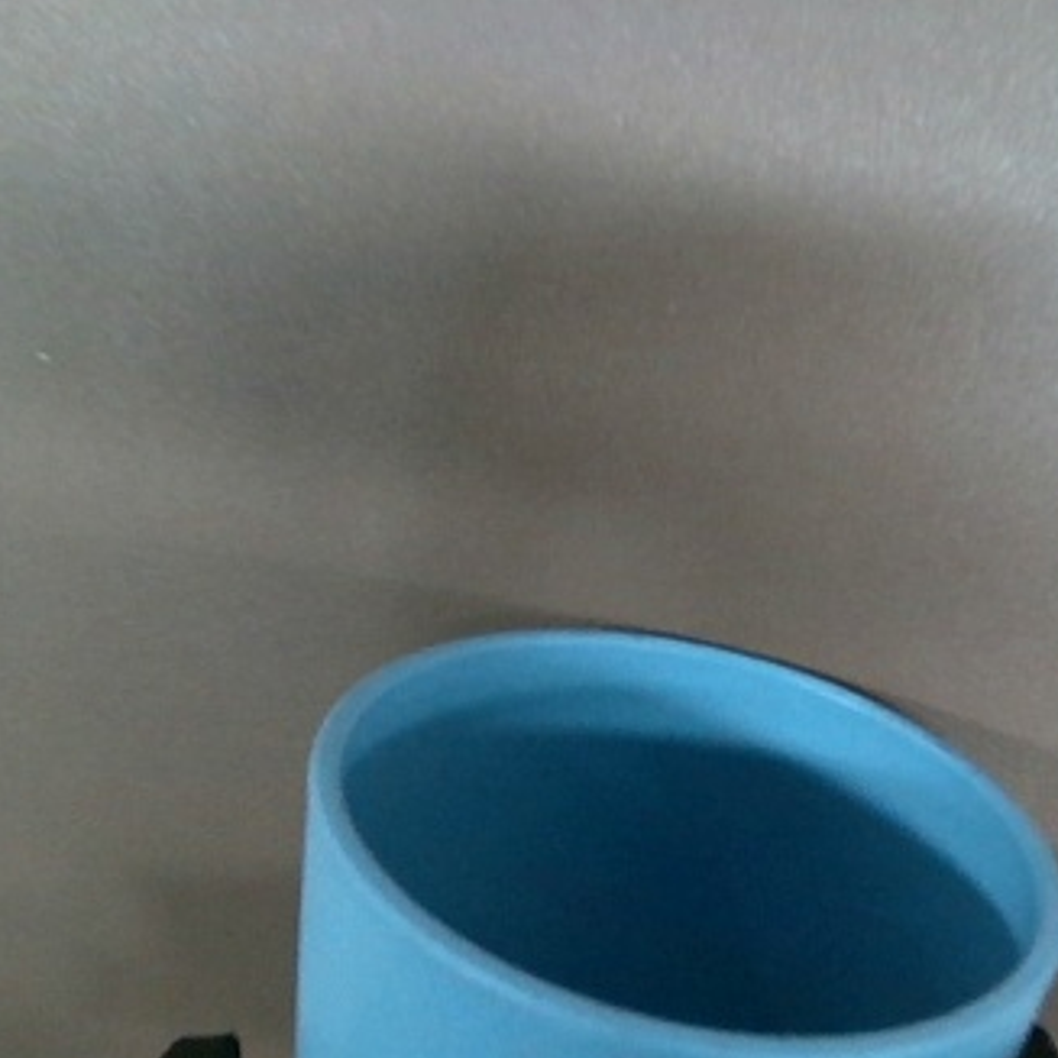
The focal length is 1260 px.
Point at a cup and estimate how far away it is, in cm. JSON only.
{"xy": [681, 949], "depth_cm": 16.8}
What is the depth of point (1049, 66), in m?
0.136
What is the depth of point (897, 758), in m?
0.153
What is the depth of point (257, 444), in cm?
15.8
